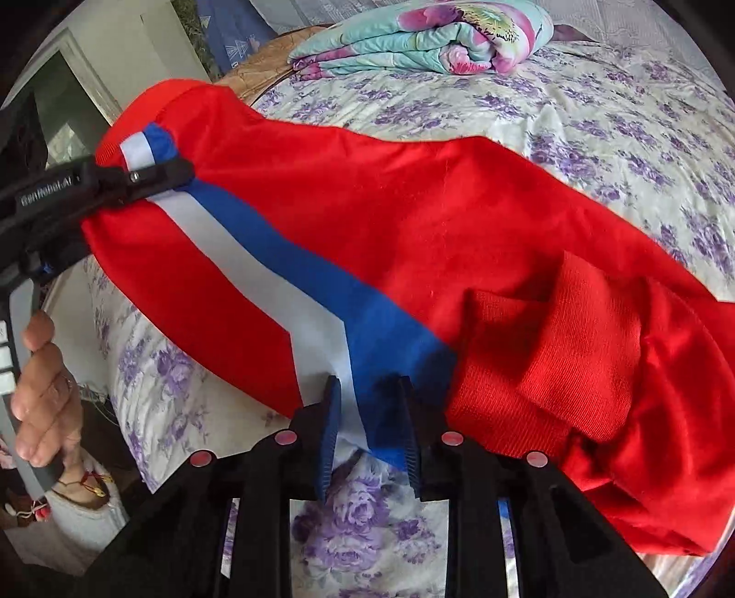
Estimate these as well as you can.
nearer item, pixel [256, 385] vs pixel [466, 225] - pixel [256, 385]
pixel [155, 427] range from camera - 13.5cm
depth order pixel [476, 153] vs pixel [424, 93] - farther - pixel [424, 93]
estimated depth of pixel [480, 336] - 11.1cm
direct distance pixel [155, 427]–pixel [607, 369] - 24.5cm
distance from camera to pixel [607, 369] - 7.9cm
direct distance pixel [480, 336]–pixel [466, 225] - 6.5cm
